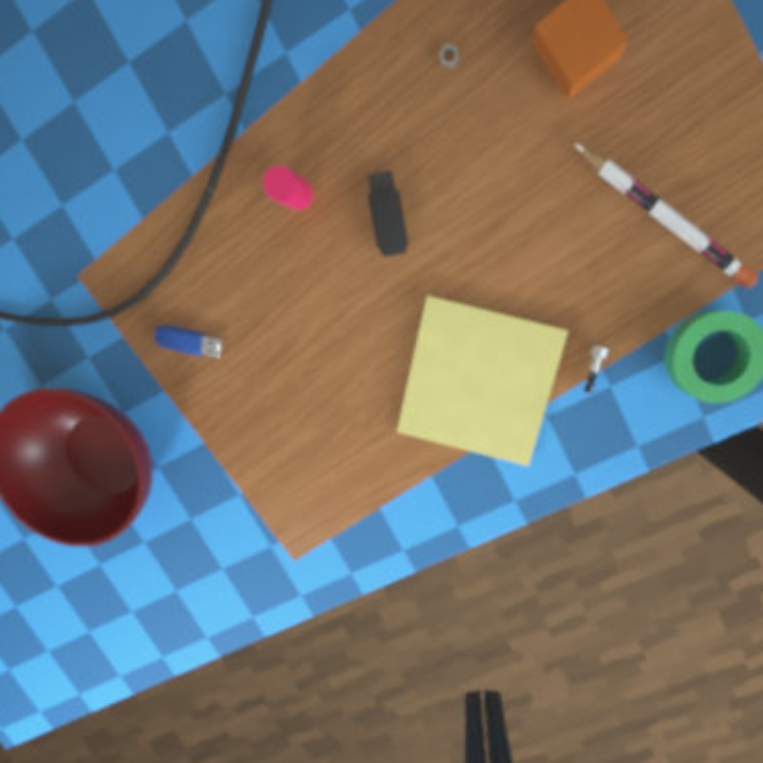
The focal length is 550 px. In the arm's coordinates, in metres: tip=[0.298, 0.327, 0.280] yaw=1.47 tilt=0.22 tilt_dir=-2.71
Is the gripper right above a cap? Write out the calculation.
Cap: pixel (288, 187)
Where the gripper would land: (496, 456)
Error right in the picture ≈ -0.119 m
Error up in the picture ≈ 0.160 m
Picture right, in the arm's axes = (cos(yaw), sin(yaw)) = (cos(1.47), sin(1.47)) = (0.101, 0.995)
Picture up, in the arm's axes = (-sin(yaw), cos(yaw)) = (-0.995, 0.101)
Move = error right · picture right + error up · picture up = -0.119 · (0.101, 0.995) + 0.160 · (-0.995, 0.101) = (-0.171, -0.102) m
Target = tip + move = (0.298, 0.327) + (-0.171, -0.102) = (0.127, 0.225) m
Length of the move = √((-0.171)² + (-0.102)²) = 0.199 m
Lined up (within 0.02 m)? 0.199 ≥ 0.02, so no
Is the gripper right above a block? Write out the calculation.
Block: pixel (579, 39)
Where the gripper would land: (496, 456)
Error right in the picture ≈ 0.039 m
Error up in the picture ≈ 0.229 m
Picture right, in the arm's axes = (cos(yaw), sin(yaw)) = (cos(1.47), sin(1.47)) = (0.101, 0.995)
Picture up, in the arm's axes = (-sin(yaw), cos(yaw)) = (-0.995, 0.101)
Move = error right · picture right + error up · picture up = 0.039 · (0.101, 0.995) + 0.229 · (-0.995, 0.101) = (-0.224, 0.062) m
Target = tip + move = (0.298, 0.327) + (-0.224, 0.062) = (0.074, 0.389) m
Length of the move = √((-0.224)² + 0.062²) = 0.232 m
Lined up (within 0.02 m)? 0.232 ≥ 0.02, so no
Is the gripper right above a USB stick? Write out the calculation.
USB stick: pixel (187, 341)
Where the gripper would land: (496, 456)
Error right in the picture ≈ -0.202 m
Error up in the picture ≈ 0.074 m
Picture right, in the arm's axes = (cos(yaw), sin(yaw)) = (cos(1.47), sin(1.47)) = (0.101, 0.995)
Picture up, in the arm's axes = (-sin(yaw), cos(yaw)) = (-0.995, 0.101)
Move = error right · picture right + error up · picture up = -0.202 · (0.101, 0.995) + 0.074 · (-0.995, 0.101) = (-0.094, -0.194) m
Target = tip + move = (0.298, 0.327) + (-0.094, -0.194) = (0.204, 0.133) m
Length of the move = √((-0.094)² + (-0.194)²) = 0.216 m
Lined up (within 0.02 m)? 0.216 ≥ 0.02, so no
